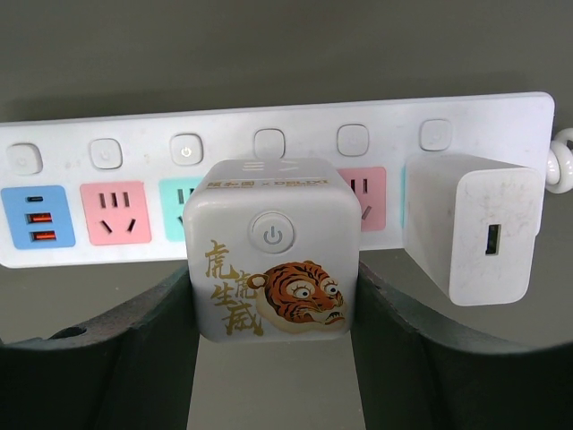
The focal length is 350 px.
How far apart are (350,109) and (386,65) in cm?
4.6

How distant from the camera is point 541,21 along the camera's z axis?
7.44 inches

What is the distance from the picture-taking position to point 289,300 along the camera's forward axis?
0.11m

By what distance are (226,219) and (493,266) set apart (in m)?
0.10

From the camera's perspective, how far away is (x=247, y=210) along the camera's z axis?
10.6 cm

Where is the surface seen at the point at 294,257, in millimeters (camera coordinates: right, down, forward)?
(2, 12, 110)

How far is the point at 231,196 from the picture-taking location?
107 mm

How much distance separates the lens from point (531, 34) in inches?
7.49

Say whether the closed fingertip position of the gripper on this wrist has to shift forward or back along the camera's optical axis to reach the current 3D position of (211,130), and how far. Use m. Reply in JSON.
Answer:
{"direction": "forward", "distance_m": 0.025}

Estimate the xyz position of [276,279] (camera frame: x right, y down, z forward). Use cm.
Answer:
(-0.3, 2.0, 11.2)

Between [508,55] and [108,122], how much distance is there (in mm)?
217

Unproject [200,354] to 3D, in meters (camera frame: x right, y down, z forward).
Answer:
(-0.059, 0.093, 0.240)

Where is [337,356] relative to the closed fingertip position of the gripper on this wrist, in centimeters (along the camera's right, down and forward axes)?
(3.9, 7.5, 9.1)

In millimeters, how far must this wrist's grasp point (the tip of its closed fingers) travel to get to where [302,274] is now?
38

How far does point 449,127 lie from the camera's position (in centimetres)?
17.3

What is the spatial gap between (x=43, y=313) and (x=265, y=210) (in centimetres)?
21.2

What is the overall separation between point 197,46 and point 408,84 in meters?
0.12

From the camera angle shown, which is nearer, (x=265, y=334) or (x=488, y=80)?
(x=265, y=334)

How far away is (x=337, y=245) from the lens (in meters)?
0.11

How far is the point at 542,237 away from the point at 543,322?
0.06 meters

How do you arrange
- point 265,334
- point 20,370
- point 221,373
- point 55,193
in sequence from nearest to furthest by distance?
point 20,370, point 265,334, point 55,193, point 221,373

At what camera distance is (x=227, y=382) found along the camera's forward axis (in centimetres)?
24.5

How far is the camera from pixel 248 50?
0.19 metres

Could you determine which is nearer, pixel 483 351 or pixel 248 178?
pixel 483 351

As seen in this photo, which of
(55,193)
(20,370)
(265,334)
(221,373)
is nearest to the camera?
(20,370)

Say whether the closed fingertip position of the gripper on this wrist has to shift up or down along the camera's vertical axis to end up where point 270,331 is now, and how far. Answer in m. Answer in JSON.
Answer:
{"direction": "down", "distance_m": 0.018}

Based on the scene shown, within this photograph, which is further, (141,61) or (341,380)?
(341,380)
